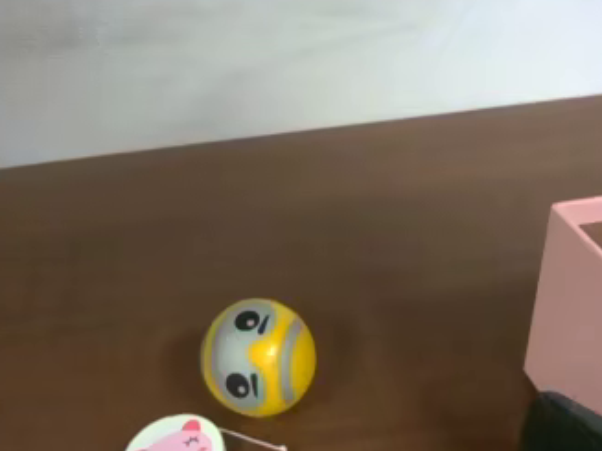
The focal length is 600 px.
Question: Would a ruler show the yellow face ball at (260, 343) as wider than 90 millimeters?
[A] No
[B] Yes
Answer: A

